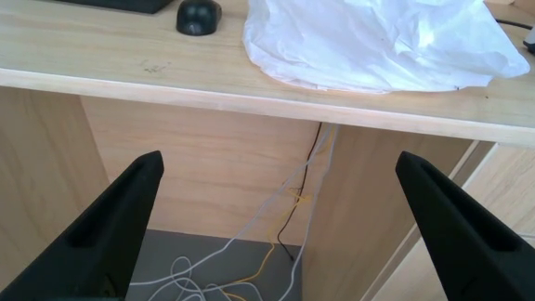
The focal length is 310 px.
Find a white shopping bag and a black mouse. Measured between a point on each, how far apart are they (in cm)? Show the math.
White shopping bag: at (382, 42), depth ≈ 25.6 cm
Black mouse: at (198, 14), depth ≈ 37.1 cm
Gap in the image plane ≈ 19.3 cm
Depth gap = 37.1 - 25.6 = 11.5 cm
Total distance = √(gap in the image plane² + depth gap²) = √(19.3² + 11.5²) = 22.5 cm
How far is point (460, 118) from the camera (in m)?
0.26
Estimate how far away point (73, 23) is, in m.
0.37
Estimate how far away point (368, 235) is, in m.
0.57
